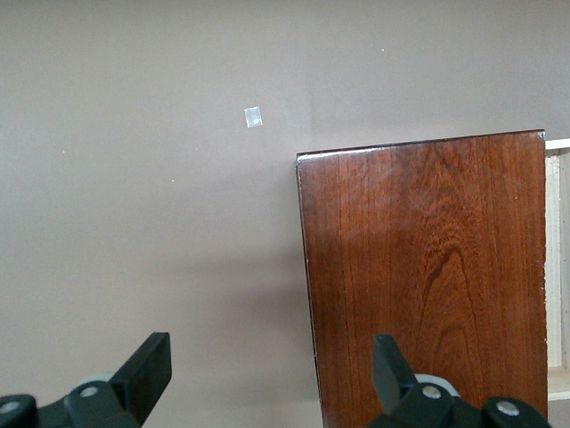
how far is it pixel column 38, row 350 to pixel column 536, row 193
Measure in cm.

Just about 78.4 cm.

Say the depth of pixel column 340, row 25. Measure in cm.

I'd estimate 53.8 cm.

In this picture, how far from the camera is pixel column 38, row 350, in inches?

23.7 in from the camera.

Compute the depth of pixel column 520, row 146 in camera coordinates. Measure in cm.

Around 35.3 cm.

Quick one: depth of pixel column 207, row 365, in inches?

Maybe 23.8 in.

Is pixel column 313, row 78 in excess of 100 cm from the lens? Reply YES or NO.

NO.

